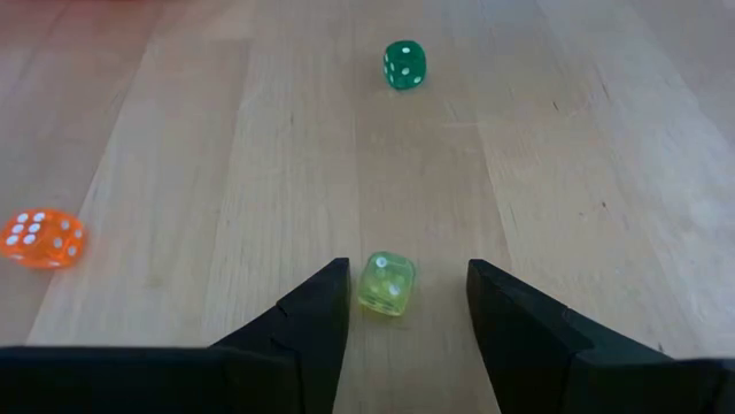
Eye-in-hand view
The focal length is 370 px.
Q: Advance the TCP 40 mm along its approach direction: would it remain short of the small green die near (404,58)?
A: Yes.
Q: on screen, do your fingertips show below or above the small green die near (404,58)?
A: Below.
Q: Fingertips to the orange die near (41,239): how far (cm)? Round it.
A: 11 cm.
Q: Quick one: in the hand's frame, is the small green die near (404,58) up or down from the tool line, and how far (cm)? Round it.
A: 6 cm up.
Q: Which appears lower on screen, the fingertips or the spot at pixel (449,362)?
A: The spot at pixel (449,362).
